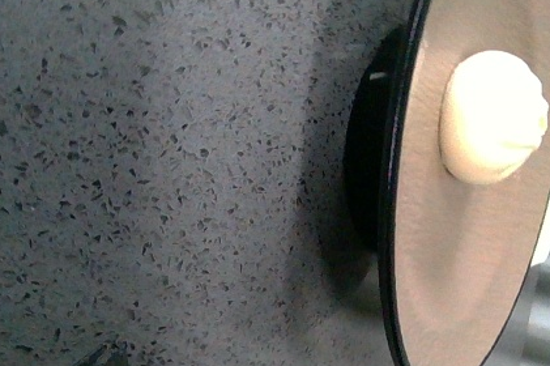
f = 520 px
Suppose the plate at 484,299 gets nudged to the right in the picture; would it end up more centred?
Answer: no
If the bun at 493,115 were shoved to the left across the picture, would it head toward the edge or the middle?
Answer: the middle
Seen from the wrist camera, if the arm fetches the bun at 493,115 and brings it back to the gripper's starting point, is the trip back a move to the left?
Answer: yes
